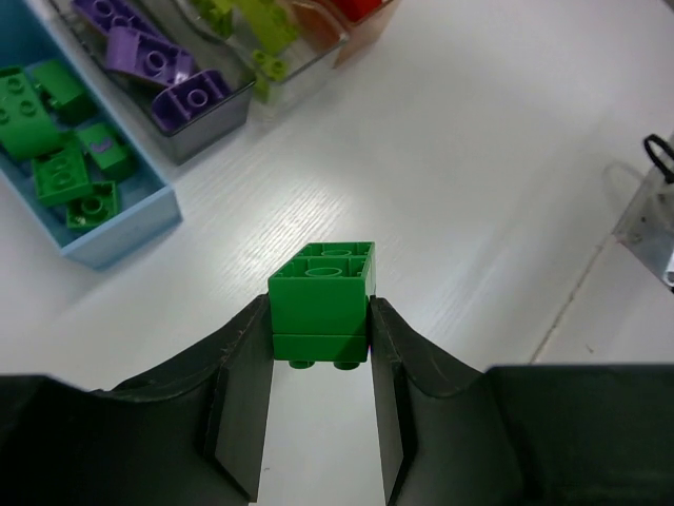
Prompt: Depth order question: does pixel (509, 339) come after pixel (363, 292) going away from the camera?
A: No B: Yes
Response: B

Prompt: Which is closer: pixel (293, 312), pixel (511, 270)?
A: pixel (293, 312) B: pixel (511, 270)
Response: A

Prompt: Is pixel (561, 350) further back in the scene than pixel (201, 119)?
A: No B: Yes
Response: B

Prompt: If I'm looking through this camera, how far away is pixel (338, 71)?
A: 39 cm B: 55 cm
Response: A

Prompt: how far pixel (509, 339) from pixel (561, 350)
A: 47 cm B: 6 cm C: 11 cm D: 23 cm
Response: B

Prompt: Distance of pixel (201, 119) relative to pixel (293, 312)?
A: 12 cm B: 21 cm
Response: B

